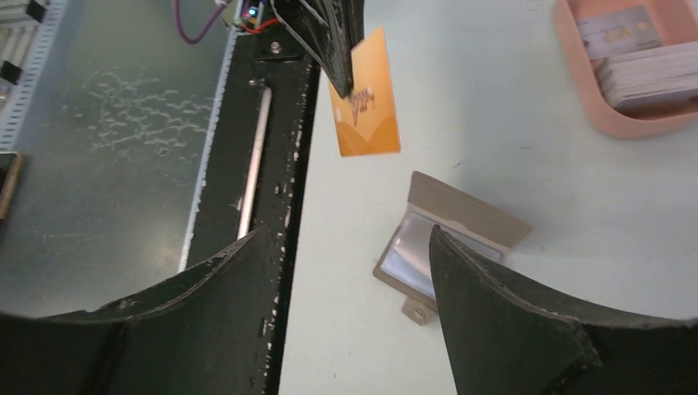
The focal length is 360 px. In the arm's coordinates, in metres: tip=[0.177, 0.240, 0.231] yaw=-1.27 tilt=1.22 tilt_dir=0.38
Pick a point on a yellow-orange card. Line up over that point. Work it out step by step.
Yellow-orange card: pixel (365, 113)
Where the gripper would land: (394, 282)
Error right in the image ≈ 0.006 m (measured in the arm's xy plane; from this camera angle, the point appears left of the landing spot)
Error up in the image ≈ 0.066 m
Image right, in the arm's axes = (cos(yaw), sin(yaw)) = (cos(-1.27), sin(-1.27)) = (0.296, -0.955)
Image up, in the arm's axes = (-sin(yaw), cos(yaw)) = (0.955, 0.296)
Move = error right × image right + error up × image up = 0.006 × (0.296, -0.955) + 0.066 × (0.955, 0.296) = (0.065, 0.014) m
Target = tip + move = (0.177, 0.240) + (0.065, 0.014) = (0.242, 0.254) m
Distance to move = √(0.065² + 0.014²) = 0.066 m
Lined up before moving (within 0.02 m)? 0.066 ≥ 0.02, so no
